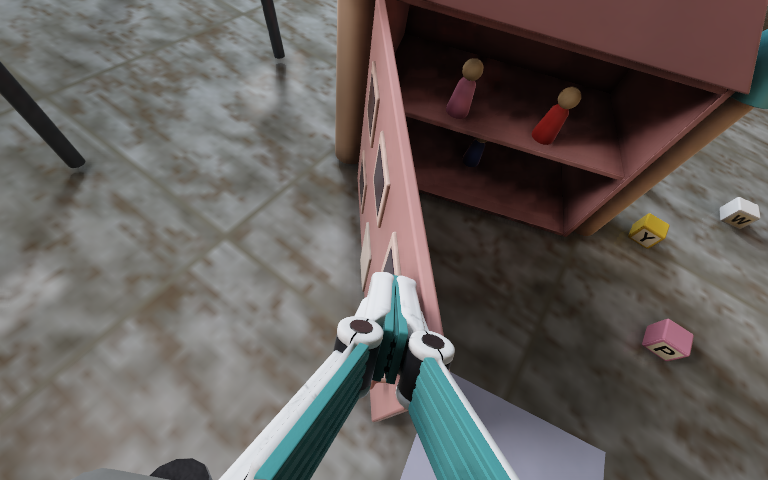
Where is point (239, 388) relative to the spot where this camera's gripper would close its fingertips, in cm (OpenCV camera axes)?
(-16.4, 13.1, 19.8)

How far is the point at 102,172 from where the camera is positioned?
0.485m

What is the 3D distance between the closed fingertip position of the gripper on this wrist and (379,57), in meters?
0.240

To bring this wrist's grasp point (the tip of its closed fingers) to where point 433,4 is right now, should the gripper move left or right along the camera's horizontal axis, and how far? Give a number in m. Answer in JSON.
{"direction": "right", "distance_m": 0.045}

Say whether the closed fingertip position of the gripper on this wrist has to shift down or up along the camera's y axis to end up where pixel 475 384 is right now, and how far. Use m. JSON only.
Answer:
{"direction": "down", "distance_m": 0.142}

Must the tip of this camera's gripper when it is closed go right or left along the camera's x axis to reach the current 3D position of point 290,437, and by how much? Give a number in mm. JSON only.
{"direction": "left", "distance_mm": 24}

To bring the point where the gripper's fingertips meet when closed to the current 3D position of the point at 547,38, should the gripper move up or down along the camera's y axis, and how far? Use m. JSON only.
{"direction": "up", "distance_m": 0.230}

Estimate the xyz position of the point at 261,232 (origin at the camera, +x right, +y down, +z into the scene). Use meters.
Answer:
(-0.174, -0.011, 0.470)

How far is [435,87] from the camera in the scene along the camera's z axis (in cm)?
47.0

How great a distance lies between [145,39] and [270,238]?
1.766ft

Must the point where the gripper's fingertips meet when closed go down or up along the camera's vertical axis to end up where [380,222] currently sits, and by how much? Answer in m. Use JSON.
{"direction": "up", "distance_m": 0.050}

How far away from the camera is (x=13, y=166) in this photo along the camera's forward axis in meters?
0.470

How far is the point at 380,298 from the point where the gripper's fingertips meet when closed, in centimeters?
2.4

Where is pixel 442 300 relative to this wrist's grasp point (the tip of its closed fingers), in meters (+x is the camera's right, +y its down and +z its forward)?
(0.077, 0.049, 0.286)

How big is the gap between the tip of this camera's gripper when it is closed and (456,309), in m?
0.304

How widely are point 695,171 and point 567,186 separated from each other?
1.130 ft

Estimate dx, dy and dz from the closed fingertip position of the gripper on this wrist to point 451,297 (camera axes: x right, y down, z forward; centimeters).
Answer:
(9.1, 4.6, 29.0)

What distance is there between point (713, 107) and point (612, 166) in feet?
0.372

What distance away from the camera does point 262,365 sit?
0.382 meters

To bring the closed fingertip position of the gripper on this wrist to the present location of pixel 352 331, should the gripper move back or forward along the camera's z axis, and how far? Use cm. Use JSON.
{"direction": "back", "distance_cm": 5.3}
